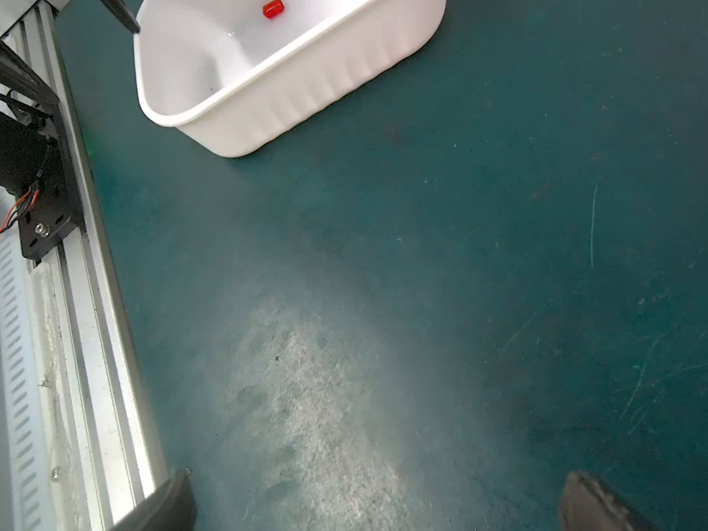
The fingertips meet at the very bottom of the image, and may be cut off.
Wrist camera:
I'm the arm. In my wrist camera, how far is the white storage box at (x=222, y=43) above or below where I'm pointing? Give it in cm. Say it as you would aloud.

Up by eleven centimetres

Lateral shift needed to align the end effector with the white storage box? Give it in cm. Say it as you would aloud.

Left by fourteen centimetres

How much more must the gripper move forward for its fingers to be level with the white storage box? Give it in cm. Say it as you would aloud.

Thirty-five centimetres

